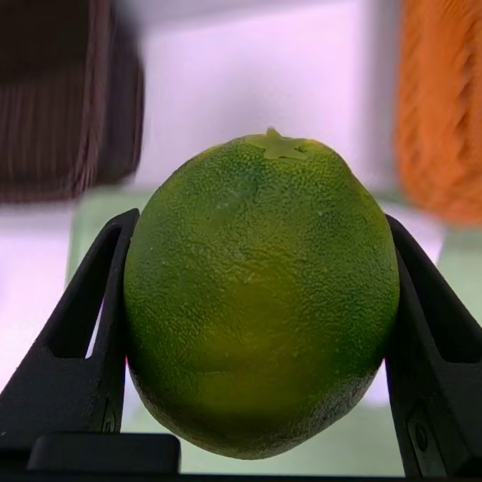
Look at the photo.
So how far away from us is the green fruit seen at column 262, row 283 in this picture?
0.081 m or so.
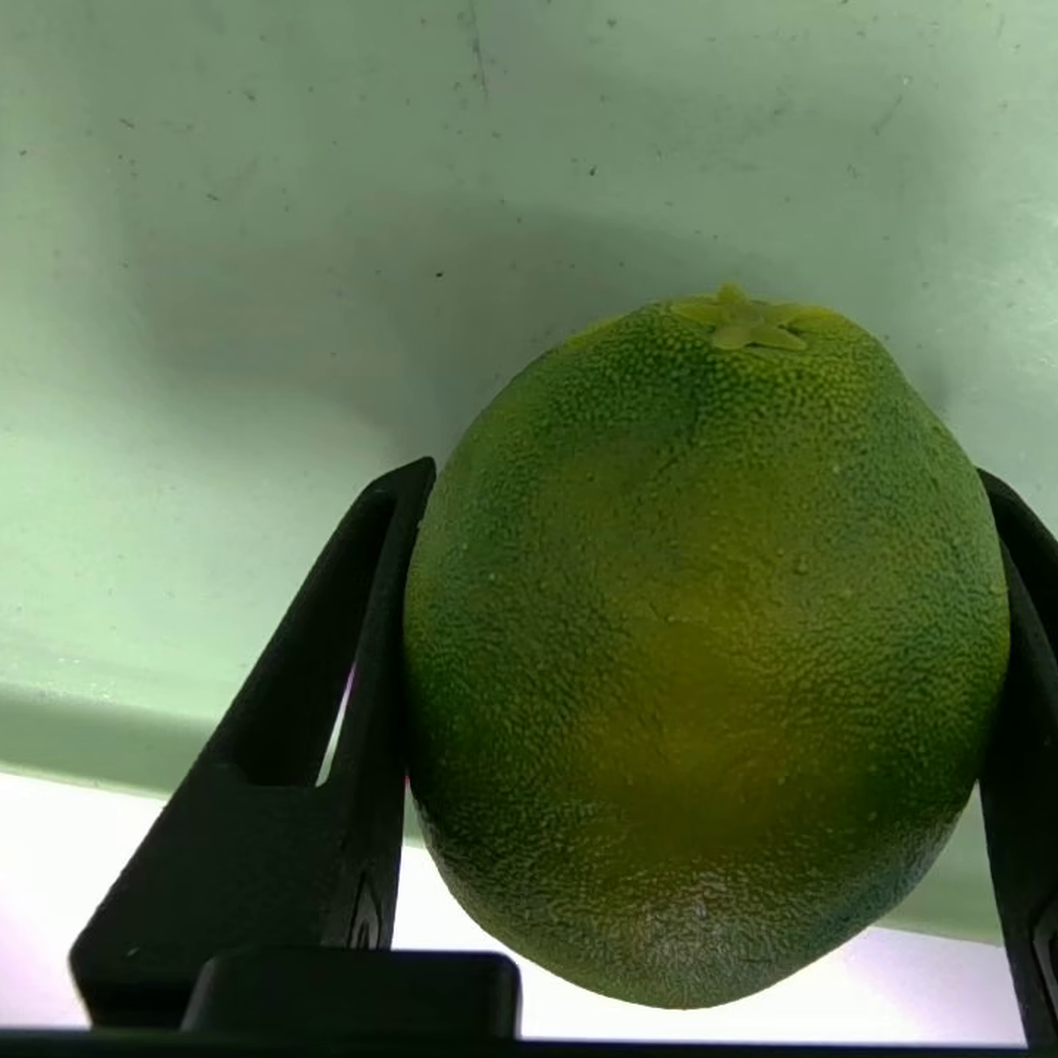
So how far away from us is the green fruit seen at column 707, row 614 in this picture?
0.082 m or so.
